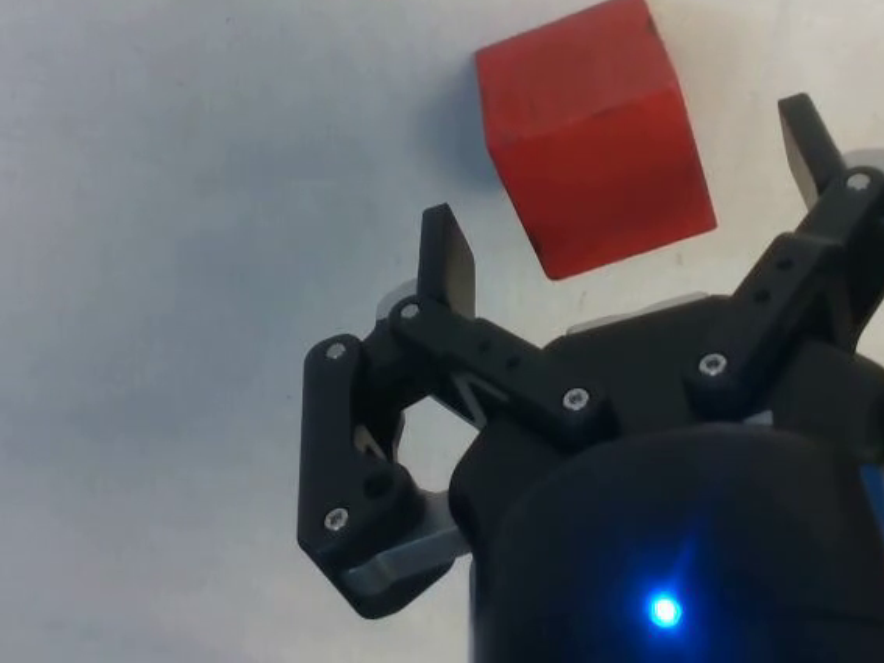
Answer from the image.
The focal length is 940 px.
the cube near column 593, row 133 span (metres): 0.068
depth of the cube near column 593, row 133 (metres): 0.231
width across the cube near column 593, row 133 (metres): 0.048
